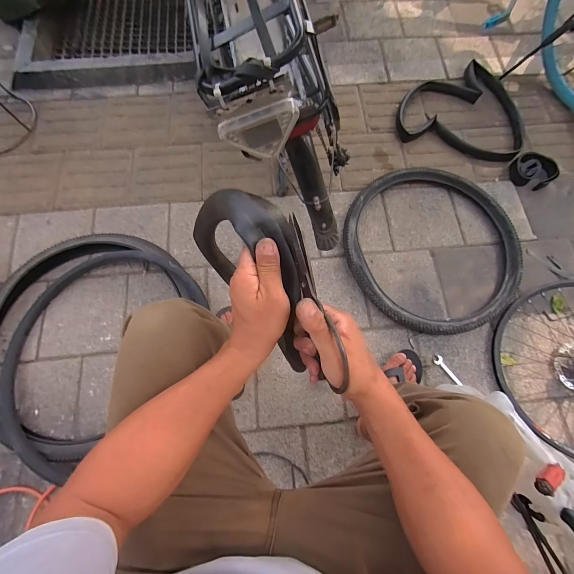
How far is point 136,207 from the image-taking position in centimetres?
100.8

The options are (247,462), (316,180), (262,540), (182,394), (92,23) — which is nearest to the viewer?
(182,394)

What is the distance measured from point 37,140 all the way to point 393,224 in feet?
4.204

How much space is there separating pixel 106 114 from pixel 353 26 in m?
1.073

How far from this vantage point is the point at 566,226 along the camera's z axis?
3.305 ft

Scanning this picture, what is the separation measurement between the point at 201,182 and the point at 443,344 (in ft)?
3.133

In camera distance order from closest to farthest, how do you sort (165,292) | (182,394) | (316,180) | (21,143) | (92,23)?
(182,394), (316,180), (165,292), (21,143), (92,23)

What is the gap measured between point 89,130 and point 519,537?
1791 millimetres

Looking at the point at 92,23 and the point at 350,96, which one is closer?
the point at 350,96

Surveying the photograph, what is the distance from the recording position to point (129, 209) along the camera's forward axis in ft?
3.293

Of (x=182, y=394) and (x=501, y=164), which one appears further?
(x=501, y=164)

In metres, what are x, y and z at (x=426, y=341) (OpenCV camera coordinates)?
(0.426, 0.168, 0.916)

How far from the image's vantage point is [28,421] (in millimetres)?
809

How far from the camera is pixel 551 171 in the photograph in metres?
1.040

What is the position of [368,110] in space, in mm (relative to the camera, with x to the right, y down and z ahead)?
(315, -682, 1156)

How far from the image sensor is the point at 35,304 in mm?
898

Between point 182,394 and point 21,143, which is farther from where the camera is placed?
point 21,143

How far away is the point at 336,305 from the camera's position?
929 mm

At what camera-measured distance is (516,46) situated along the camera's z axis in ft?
4.084

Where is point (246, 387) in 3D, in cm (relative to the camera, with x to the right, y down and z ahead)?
(-11.8, 29.0, 86.5)

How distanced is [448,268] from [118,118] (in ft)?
4.262

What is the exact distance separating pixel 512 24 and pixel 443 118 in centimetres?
56.6

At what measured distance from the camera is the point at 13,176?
101.8cm
